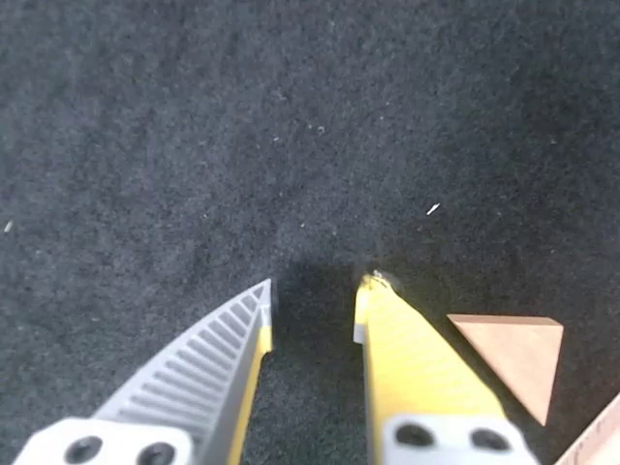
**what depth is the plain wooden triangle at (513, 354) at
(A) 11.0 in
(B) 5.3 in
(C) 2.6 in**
(B) 5.3 in

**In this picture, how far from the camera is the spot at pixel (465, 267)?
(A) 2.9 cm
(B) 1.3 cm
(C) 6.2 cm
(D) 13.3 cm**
(D) 13.3 cm

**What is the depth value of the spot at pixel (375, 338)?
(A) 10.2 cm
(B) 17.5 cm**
(A) 10.2 cm

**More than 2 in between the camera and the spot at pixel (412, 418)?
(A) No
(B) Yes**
(B) Yes

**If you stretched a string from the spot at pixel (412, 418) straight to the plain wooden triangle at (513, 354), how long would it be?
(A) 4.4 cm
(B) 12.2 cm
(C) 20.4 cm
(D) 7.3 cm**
(D) 7.3 cm

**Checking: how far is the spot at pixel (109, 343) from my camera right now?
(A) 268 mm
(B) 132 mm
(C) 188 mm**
(B) 132 mm

